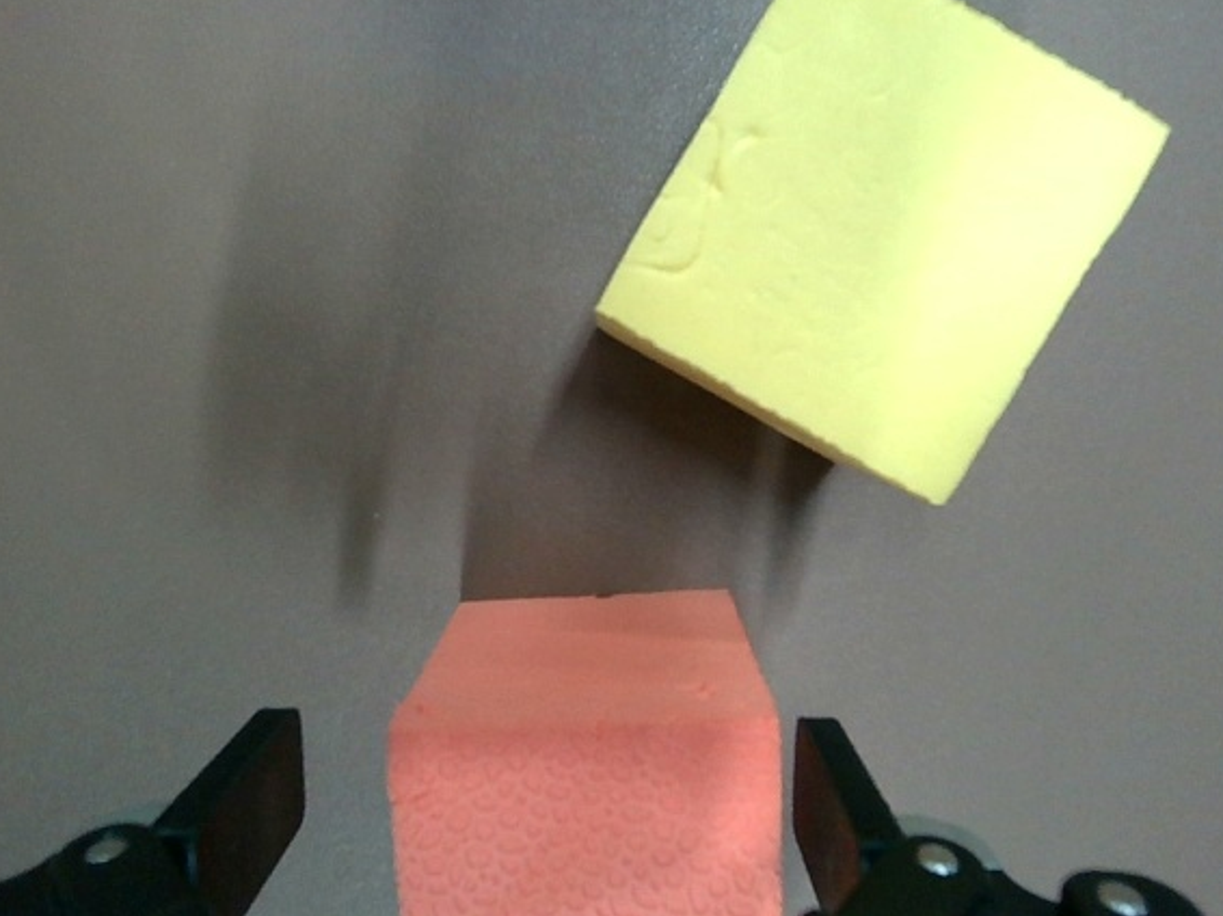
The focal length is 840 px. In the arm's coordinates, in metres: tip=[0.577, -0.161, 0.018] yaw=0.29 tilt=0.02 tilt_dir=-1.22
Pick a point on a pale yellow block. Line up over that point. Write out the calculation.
Pale yellow block: at (886, 208)
Going straight down, the gripper lands at: (550, 759)
Gap right in the image ≈ 0.052 m
Gap up in the image ≈ 0.099 m
Image right, in the arm's axes = (cos(yaw), sin(yaw)) = (cos(0.29), sin(0.29)) = (0.958, 0.286)
Image up, in the arm's axes = (-sin(yaw), cos(yaw)) = (-0.286, 0.958)
Move = gap right * image right + gap up * image up = 0.052 * (0.958, 0.286) + 0.099 * (-0.286, 0.958) = (0.022, 0.110) m
Target = tip + move = (0.577, -0.161) + (0.022, 0.110) = (0.599, -0.051) m
Length of the move = sqrt(0.022^2 + 0.110^2) = 0.112 m
Lined up before moving (within 0.02 m)? 0.112 >= 0.02, so no
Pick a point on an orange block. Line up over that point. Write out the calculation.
Orange block: at (588, 791)
Going straight down, the gripper lands at: (550, 759)
Gap right in the image ≈ 0.008 m
Gap up in the image ≈ 0.014 m, after correcting for the viewing angle (in raw pixels, the point is below the landing spot)
Image right, in the arm's axes = (cos(yaw), sin(yaw)) = (cos(0.29), sin(0.29)) = (0.958, 0.286)
Image up, in the arm's axes = (-sin(yaw), cos(yaw)) = (-0.286, 0.958)
Move = gap right * image right + gap up * image up = 0.008 * (0.958, 0.286) + 0.014 * (-0.286, 0.958) = (0.004, 0.016) m
Target = tip + move = (0.577, -0.161) + (0.004, 0.016) = (0.581, -0.145) m
Length of the move = sqrt(0.004^2 + 0.016^2) = 0.016 m
Lined up before moving (within 0.02 m)? 0.016 < 0.02, so yes
